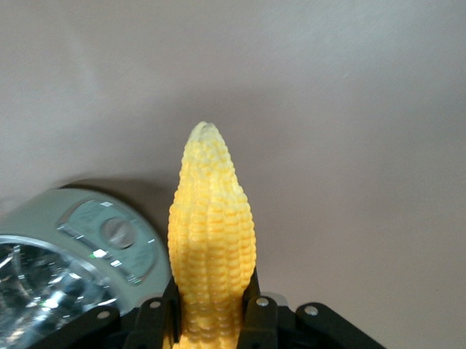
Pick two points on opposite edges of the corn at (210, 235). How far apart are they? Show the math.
Physical size ~ 4.1 cm
Edges: (167, 237), (255, 233)
Size in pixels = sqrt((255 - 167)**2 + (237 - 233)**2) = 88 px
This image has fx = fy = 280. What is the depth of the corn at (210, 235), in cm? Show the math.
Depth = focal length * physical size / size in pixels = 280 * 4.1 / 88 = 13.0 cm
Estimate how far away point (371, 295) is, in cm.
42.9
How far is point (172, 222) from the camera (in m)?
0.132
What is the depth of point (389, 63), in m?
0.312
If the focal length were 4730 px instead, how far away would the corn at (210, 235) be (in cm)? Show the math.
Depth = focal length * physical size / size in pixels = 4730 * 4.1 / 88 = 220.4 cm
